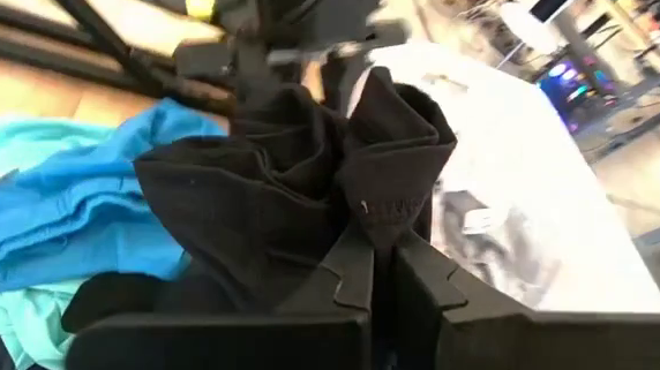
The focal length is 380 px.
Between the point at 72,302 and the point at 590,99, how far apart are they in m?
3.56

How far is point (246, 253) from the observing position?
0.12m

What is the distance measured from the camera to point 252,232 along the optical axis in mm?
122

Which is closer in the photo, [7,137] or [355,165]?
[355,165]

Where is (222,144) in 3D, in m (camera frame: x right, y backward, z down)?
(-0.039, -0.136, -0.015)

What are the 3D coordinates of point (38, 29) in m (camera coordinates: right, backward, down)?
(-0.369, -0.471, -0.198)

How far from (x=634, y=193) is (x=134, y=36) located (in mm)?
3915

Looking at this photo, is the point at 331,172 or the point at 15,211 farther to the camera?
the point at 15,211

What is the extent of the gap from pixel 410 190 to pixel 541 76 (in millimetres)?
3766

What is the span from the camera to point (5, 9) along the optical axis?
1.516 feet

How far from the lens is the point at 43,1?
0.51 meters

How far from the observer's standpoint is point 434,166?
3.67 inches

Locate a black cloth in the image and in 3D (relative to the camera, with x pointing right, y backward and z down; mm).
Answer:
[280,199], at (-15, -118, 5)

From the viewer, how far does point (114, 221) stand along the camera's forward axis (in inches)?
13.21

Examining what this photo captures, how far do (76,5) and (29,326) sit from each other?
33.3 cm

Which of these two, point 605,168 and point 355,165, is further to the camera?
point 605,168

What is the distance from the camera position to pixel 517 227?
422mm

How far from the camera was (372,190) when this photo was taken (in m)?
0.09
